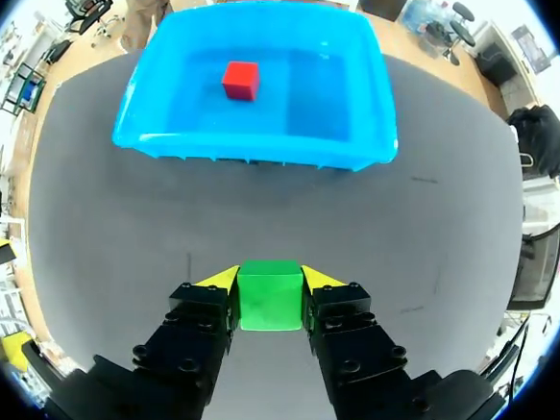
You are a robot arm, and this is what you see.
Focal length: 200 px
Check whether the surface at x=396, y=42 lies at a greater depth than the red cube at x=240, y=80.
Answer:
yep
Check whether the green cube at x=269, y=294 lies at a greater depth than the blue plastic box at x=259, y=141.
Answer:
nope
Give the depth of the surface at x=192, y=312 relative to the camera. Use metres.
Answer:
It's about 0.074 m away.
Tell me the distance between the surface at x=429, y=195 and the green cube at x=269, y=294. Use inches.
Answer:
roughly 8.5 in
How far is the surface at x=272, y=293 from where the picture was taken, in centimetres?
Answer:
10.0 cm, roughly.
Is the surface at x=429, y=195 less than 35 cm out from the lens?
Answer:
yep
